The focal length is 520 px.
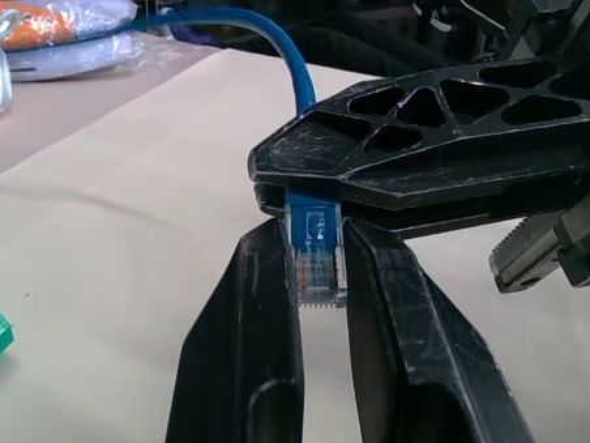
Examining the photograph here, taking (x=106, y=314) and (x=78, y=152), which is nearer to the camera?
(x=106, y=314)

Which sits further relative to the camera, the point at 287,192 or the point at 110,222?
the point at 110,222

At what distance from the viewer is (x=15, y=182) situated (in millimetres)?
297

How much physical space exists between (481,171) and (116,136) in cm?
32.6

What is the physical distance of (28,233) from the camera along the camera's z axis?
254 millimetres

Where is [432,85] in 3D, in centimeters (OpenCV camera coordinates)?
(2.7, -2.7, 10.2)

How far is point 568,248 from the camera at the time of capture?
0.114 m

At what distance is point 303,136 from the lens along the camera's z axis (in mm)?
98

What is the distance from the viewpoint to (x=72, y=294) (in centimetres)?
22.3

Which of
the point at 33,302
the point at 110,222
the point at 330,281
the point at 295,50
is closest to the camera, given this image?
the point at 330,281

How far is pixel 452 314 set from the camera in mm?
71

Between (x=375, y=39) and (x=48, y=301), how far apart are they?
749 mm

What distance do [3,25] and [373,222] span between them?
43.1cm

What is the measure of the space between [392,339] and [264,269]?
0.021 meters

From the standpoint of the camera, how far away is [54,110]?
1.295ft

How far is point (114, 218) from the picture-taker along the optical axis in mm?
276

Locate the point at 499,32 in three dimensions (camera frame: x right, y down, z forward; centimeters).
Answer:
(6.3, -5.8, 15.9)

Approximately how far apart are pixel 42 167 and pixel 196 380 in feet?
0.975

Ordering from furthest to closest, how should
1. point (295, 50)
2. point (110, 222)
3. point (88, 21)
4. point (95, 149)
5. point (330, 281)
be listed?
point (88, 21), point (95, 149), point (110, 222), point (295, 50), point (330, 281)

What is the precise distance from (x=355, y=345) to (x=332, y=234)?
0.020m

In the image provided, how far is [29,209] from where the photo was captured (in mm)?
272

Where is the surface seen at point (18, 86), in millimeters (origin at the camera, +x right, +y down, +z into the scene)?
(-236, -115, 423)

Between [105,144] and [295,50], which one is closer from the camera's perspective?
[295,50]
